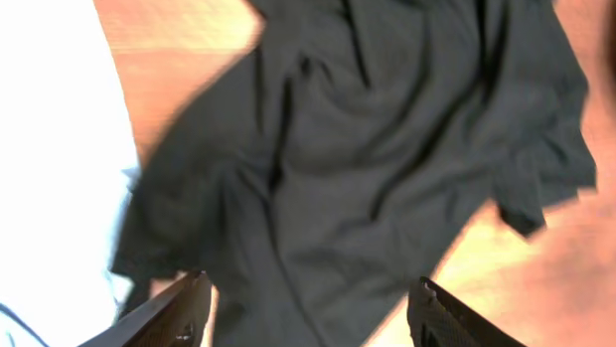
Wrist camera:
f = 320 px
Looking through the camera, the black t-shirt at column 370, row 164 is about 36.0 cm away.
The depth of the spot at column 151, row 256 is 31.0 cm.
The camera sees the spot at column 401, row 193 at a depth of 37.1 cm.
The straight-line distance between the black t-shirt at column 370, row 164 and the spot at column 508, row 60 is 20.9 cm.
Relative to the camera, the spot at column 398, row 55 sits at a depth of 35.5 cm.
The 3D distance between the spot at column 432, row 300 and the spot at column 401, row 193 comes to 30.2 cm.
